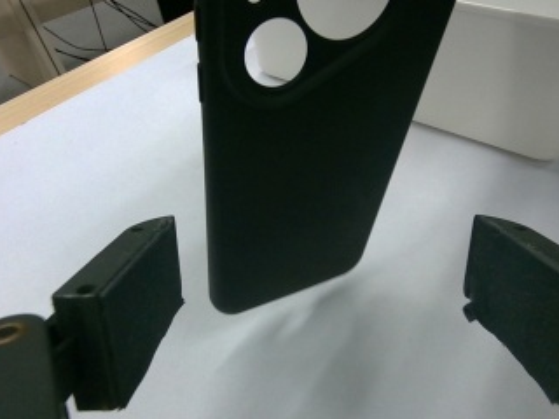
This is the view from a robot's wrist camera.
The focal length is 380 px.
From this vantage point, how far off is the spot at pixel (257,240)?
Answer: ~13.9 centimeters
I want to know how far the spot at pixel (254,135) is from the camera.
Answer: ~11.3 centimeters
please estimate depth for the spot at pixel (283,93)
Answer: ~10.9 centimeters
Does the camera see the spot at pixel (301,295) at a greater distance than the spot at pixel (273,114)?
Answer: Yes
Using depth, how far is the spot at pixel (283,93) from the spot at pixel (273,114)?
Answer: ~0.7 centimeters
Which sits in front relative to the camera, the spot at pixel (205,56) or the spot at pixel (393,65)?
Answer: The spot at pixel (205,56)
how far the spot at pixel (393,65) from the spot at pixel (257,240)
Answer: ~7.5 centimeters
